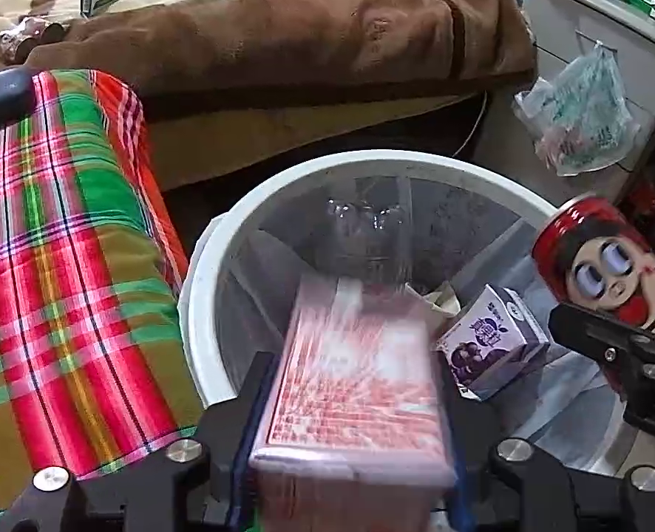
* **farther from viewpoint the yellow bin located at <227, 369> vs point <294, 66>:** No yellow bin visible.
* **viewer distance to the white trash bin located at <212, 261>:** 21 cm.
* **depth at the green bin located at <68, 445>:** Not visible.
